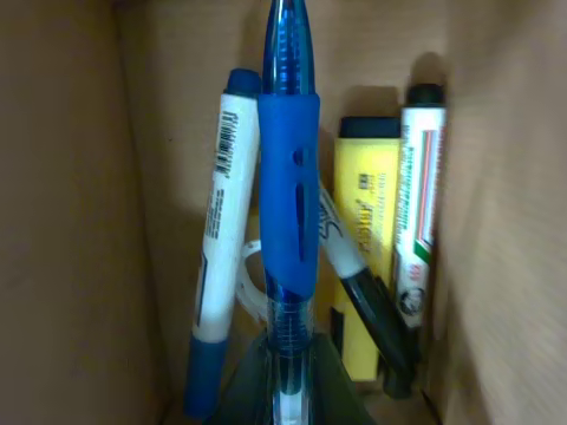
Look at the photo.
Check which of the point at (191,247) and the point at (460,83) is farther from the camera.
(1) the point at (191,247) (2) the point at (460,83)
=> (1)
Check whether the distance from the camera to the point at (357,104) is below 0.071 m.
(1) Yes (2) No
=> (2)
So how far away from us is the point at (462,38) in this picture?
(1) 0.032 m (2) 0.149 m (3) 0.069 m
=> (2)
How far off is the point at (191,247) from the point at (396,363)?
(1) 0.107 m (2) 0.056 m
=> (1)
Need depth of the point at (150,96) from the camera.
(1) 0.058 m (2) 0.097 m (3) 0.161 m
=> (3)
